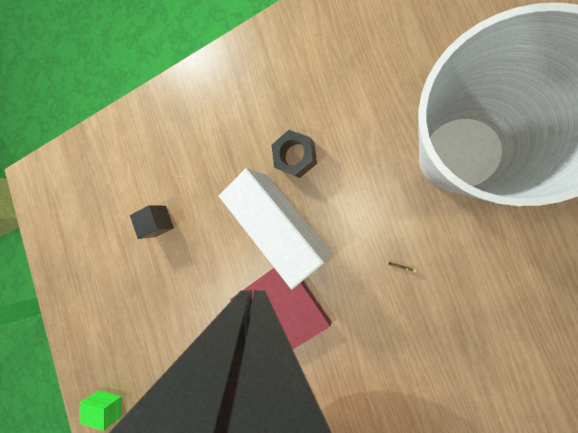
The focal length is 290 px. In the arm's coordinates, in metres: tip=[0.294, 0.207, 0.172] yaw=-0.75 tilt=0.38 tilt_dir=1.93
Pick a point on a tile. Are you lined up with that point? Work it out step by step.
Tile: at (293, 308)
Spot straight below the gripper: (300, 272)
Offset right in the picture ≈ -0.015 m
Offset up in the picture ≈ -0.037 m
Picture right, in the arm's axes = (cos(yaw), sin(yaw)) = (cos(-0.75), sin(-0.75)) = (0.732, -0.682)
Picture up, in the arm's axes = (-sin(yaw), cos(yaw)) = (0.682, 0.732)
Move = offset right * picture right + offset up * picture up = -0.015 * (0.732, -0.682) + (-0.037) * (0.682, 0.732) = (-0.036, -0.017) m
New position = tip + move = (0.294, 0.207) + (-0.036, -0.017) = (0.258, 0.190) m
Distance to move = sqrt((-0.036)^2 + (-0.017)^2) = 0.040 m
Lined up (within 0.02 m)? 0.040 >= 0.02, so no
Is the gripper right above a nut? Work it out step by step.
Nut: at (284, 147)
Spot straight below the gripper: (300, 272)
Offset right in the picture ≈ -0.023 m
Offset up in the picture ≈ 0.095 m
Picture right, in the arm's axes = (cos(yaw), sin(yaw)) = (cos(-0.75), sin(-0.75)) = (0.732, -0.682)
Picture up, in the arm's axes = (-sin(yaw), cos(yaw)) = (0.682, 0.732)
Move = offset right * picture right + offset up * picture up = -0.023 * (0.732, -0.682) + 0.095 * (0.682, 0.732) = (0.048, 0.085) m
New position = tip + move = (0.294, 0.207) + (0.048, 0.085) = (0.342, 0.292) m
Distance to move = sqrt(0.048^2 + 0.085^2) = 0.098 m
Lined up (within 0.02 m)? 0.098 >= 0.02, so no
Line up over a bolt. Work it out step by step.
Bolt: at (403, 267)
Spot straight below the gripper: (300, 272)
Offset right in the picture ≈ 0.070 m
Offset up in the picture ≈ 0.001 m
Picture right, in the arm's axes = (cos(yaw), sin(yaw)) = (cos(-0.75), sin(-0.75)) = (0.732, -0.682)
Picture up, in the arm's axes = (-sin(yaw), cos(yaw)) = (0.682, 0.732)
Move = offset right * picture right + offset up * picture up = 0.070 * (0.732, -0.682) + 0.001 * (0.682, 0.732) = (0.052, -0.047) m
New position = tip + move = (0.294, 0.207) + (0.052, -0.047) = (0.346, 0.160) m
Distance to move = sqrt(0.052^2 + (-0.047)^2) = 0.070 m
Already lined up (within 0.02 m)? 0.070 >= 0.02, so no
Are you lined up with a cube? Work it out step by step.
Cube: at (151, 221)
Spot straight below the gripper: (300, 272)
Offset right in the picture ≈ -0.144 m
Offset up in the picture ≈ 0.033 m
Picture right, in the arm's axes = (cos(yaw), sin(yaw)) = (cos(-0.75), sin(-0.75)) = (0.732, -0.682)
Picture up, in the arm's axes = (-sin(yaw), cos(yaw)) = (0.682, 0.732)
Move = offset right * picture right + offset up * picture up = -0.144 * (0.732, -0.682) + 0.033 * (0.682, 0.732) = (-0.083, 0.122) m
New position = tip + move = (0.294, 0.207) + (-0.083, 0.122) = (0.211, 0.329) m
Distance to move = sqrt((-0.083)^2 + 0.122^2) = 0.148 m
Lined up (within 0.02 m)? 0.148 >= 0.02, so no
